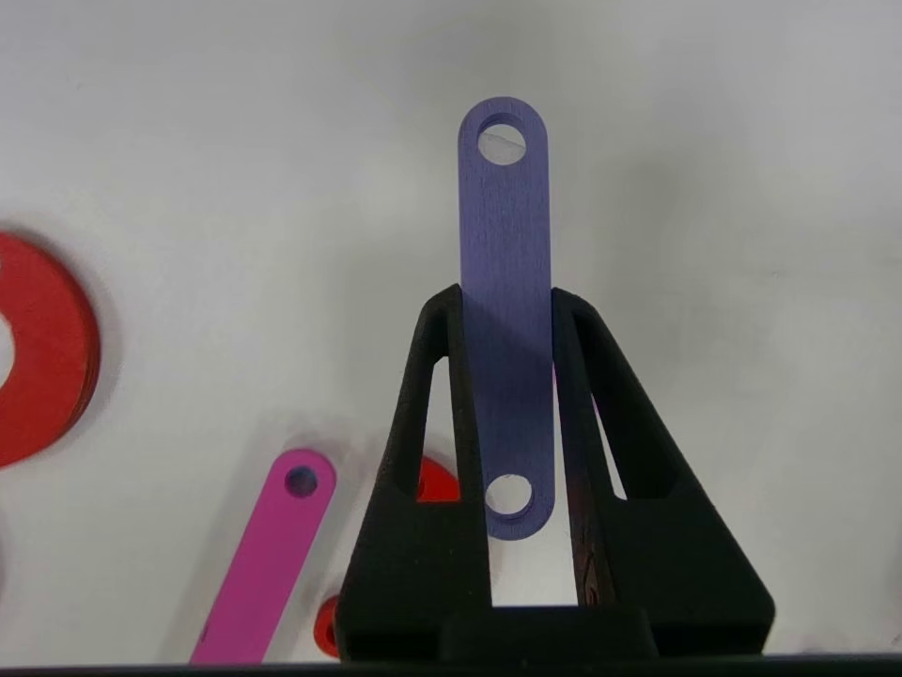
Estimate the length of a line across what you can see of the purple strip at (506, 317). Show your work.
Physical span ≈ 1.8 cm
Edge pixels: (462, 319), (550, 317)
Apparent span = √((550 - 462)² + (319 - 317)²) = 88 px
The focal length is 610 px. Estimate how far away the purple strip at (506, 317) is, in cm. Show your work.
Depth = focal length × physical span / apparent span = 610 × 1.8 / 88 = 12.5 cm
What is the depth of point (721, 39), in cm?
19.6
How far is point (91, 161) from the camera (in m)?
0.179
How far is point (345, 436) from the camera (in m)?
0.190
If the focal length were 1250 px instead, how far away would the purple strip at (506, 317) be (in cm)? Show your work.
Depth = focal length × physical span / apparent span = 1250 × 1.8 / 88 = 25.6 cm
